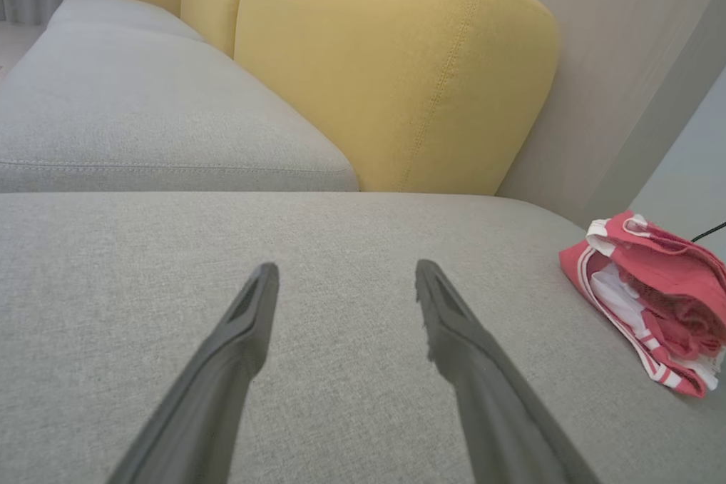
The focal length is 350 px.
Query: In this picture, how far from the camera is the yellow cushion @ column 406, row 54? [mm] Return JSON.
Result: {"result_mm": 568}
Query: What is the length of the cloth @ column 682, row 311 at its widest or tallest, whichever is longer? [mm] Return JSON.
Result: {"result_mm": 131}
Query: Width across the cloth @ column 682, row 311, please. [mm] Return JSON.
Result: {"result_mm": 90}
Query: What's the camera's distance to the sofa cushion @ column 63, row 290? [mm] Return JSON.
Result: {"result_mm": 190}
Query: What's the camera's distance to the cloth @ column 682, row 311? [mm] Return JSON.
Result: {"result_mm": 278}
